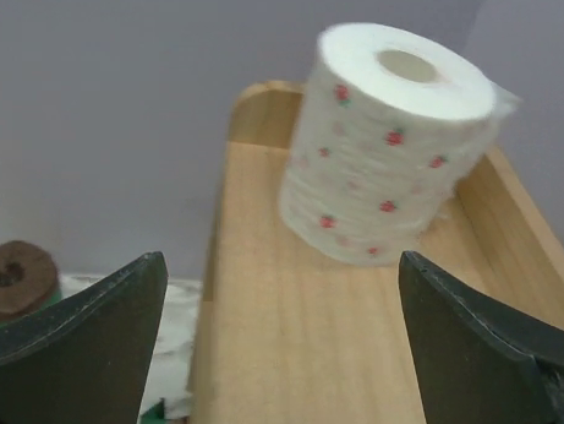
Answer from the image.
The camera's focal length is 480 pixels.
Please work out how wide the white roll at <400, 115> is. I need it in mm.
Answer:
Somewhere near 105 millimetres.
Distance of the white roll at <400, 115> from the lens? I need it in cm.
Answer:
Close to 24.1 centimetres.
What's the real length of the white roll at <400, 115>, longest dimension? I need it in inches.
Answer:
6.0 inches or so.
